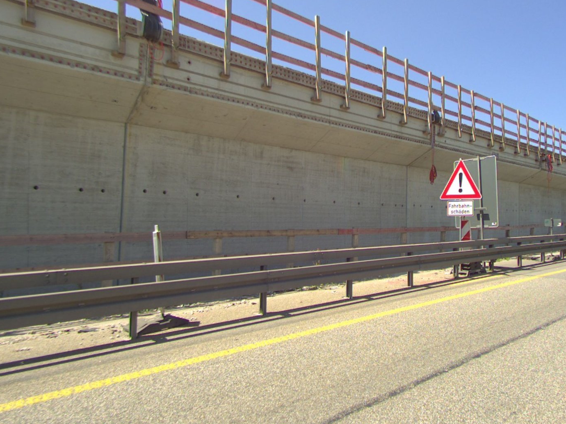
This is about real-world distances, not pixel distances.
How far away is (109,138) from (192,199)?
2144mm

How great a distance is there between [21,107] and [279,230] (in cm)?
536

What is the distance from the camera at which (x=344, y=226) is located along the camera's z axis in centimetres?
1263

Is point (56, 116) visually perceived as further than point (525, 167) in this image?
No

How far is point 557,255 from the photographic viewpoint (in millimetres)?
16361

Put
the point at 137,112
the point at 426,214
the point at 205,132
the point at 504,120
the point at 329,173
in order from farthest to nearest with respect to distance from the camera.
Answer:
the point at 504,120 → the point at 426,214 → the point at 329,173 → the point at 205,132 → the point at 137,112

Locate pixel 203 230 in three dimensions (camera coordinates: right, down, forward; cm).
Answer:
(-155, 34, 801)

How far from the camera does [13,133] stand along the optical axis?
7473 mm

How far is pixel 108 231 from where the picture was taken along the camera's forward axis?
22.9 feet

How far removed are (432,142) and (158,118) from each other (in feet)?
30.7

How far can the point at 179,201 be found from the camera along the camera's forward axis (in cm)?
934

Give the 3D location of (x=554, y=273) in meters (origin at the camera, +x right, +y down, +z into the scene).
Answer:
(7.13, 1.56, 10.39)

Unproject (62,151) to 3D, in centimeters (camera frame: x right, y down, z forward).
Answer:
(-417, -111, 794)

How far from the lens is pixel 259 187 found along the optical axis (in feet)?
35.1

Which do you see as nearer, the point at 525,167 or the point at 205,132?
the point at 205,132

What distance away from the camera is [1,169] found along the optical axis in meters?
7.35

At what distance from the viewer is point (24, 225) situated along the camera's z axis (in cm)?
754

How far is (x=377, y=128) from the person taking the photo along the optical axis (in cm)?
1215

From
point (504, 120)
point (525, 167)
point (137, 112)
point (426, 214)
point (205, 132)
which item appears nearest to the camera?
point (137, 112)

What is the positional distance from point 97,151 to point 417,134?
9743 mm

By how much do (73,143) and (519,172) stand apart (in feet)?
63.2

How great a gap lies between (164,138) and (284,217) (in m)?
3.75
